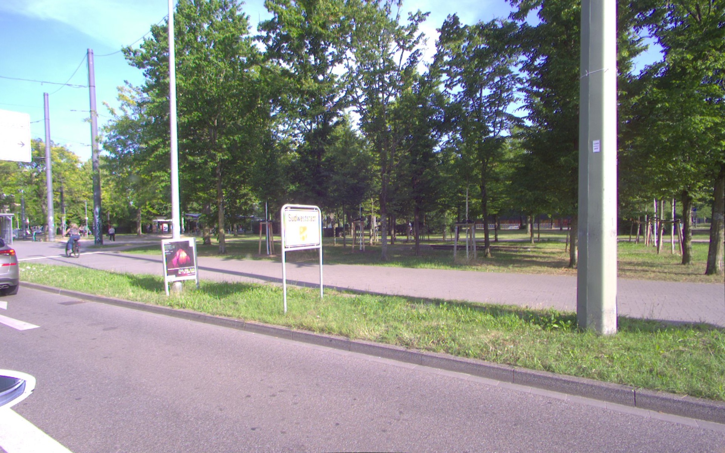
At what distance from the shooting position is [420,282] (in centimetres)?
851

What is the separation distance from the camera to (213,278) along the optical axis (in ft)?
32.2

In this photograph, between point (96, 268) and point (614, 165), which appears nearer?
point (614, 165)

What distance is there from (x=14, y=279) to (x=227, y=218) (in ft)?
41.3

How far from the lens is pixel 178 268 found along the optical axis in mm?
8221

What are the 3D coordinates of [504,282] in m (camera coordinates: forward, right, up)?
(8.26, 3.16, -1.04)

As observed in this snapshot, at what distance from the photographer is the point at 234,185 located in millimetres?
18499

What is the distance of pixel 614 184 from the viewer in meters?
4.52

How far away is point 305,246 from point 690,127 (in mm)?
7537

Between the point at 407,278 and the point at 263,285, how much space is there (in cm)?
342

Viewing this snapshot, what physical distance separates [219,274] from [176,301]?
3.49 meters

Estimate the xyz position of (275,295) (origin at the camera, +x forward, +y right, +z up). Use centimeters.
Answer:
(732, -174, -118)

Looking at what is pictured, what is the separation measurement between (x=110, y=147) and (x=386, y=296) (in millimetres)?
21245

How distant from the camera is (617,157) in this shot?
453cm

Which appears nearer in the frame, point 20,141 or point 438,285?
point 438,285

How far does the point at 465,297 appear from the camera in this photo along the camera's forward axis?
689cm

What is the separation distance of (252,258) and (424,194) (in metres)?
7.48

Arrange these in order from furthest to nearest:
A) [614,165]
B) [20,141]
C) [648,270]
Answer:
[20,141] > [648,270] > [614,165]

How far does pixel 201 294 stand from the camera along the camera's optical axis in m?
7.77

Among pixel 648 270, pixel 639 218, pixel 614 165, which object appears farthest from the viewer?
pixel 648 270

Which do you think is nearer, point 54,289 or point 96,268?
point 54,289

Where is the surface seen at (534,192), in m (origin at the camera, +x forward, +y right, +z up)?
(9.90, 4.59, 1.05)

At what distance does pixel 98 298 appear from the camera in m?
8.43
